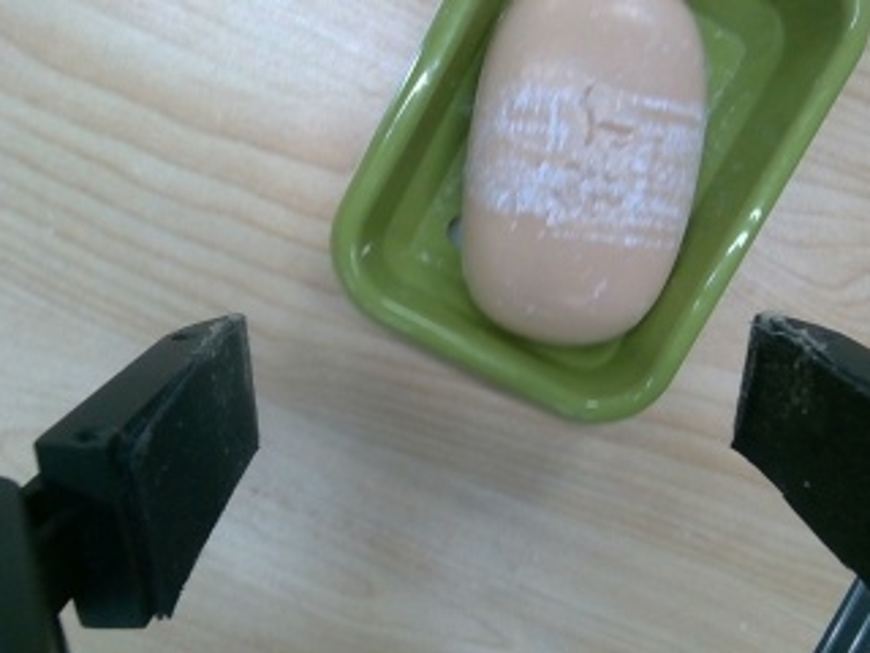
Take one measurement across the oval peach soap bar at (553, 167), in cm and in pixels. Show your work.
Actual size ≈ 5.2 cm
Endpoints: (469, 161), (694, 178)
Size in pixels = √((694 - 469)² + (178 - 161)²) = 226 px
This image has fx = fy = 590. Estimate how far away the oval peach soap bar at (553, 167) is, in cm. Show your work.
Depth = focal length · actual size / size in pixels = 590 · 5.2 / 226 = 13.6 cm
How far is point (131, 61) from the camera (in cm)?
15.9
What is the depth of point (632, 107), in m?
0.130
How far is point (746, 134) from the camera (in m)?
0.152
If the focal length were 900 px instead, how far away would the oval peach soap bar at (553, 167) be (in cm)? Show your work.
Depth = focal length · actual size / size in pixels = 900 · 5.2 / 226 = 20.7 cm
